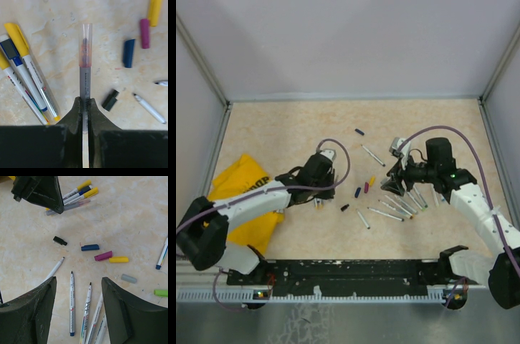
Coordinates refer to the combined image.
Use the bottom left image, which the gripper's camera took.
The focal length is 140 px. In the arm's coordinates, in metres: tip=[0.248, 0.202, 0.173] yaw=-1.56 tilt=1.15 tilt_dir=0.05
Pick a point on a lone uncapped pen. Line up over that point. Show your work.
Lone uncapped pen: pixel (167, 244)
Spot straight below the gripper: (87, 289)
Error right in the picture ≈ 0.177 m
Error up in the picture ≈ 0.095 m
Picture right, in the arm's axes = (cos(yaw), sin(yaw)) = (cos(-1.56), sin(-1.56)) = (0.011, -1.000)
Picture up, in the arm's axes = (-sin(yaw), cos(yaw)) = (1.000, 0.011)
Move = error right × picture right + error up × picture up = 0.177 × (0.011, -1.000) + 0.095 × (1.000, 0.011) = (0.097, -0.176) m
Target = tip + move = (0.248, 0.202) + (0.097, -0.176) = (0.345, 0.026) m
Distance to move = √(0.097² + (-0.176)²) = 0.201 m
Already lined up (within 0.02 m)? 0.201 ≥ 0.02, so no
